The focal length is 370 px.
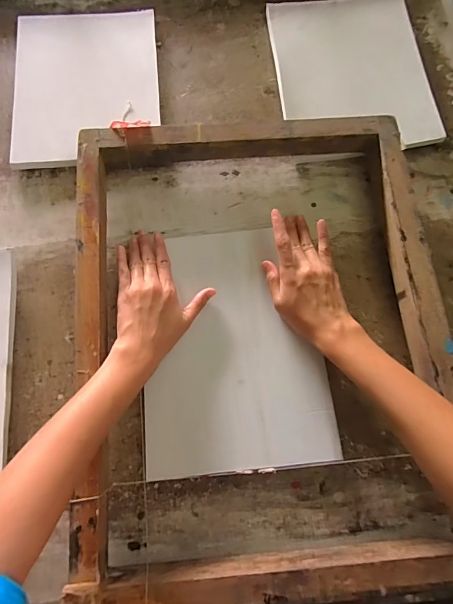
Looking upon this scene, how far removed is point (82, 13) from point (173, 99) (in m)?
0.21

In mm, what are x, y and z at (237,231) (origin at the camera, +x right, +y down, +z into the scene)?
(12, -91, 464)

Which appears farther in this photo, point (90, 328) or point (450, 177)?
point (450, 177)

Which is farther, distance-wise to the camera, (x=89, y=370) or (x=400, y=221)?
(x=400, y=221)

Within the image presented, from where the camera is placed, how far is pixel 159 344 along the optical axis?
1.263ft

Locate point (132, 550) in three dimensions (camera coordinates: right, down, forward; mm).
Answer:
(-97, 251, 388)

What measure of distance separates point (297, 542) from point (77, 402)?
0.27m

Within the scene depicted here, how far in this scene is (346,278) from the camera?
0.47 meters

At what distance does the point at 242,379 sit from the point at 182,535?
0.17m

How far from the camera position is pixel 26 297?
435 millimetres

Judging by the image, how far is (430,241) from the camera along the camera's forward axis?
488 mm

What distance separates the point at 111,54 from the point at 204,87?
145 mm

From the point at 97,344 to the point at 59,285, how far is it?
0.12 metres

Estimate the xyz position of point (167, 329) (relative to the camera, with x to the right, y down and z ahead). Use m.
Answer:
(-0.065, 0.029, 0.394)

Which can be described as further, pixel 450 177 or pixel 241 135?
pixel 450 177

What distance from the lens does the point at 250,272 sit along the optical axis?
0.45 m

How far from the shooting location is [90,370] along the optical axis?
0.37m

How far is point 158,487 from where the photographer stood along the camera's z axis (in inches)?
15.90

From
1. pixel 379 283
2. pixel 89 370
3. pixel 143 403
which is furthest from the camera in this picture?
pixel 379 283

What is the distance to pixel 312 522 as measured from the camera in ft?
1.34

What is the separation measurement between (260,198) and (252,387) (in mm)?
243

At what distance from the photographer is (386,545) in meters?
0.39

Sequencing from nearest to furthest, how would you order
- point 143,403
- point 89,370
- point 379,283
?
point 89,370
point 143,403
point 379,283
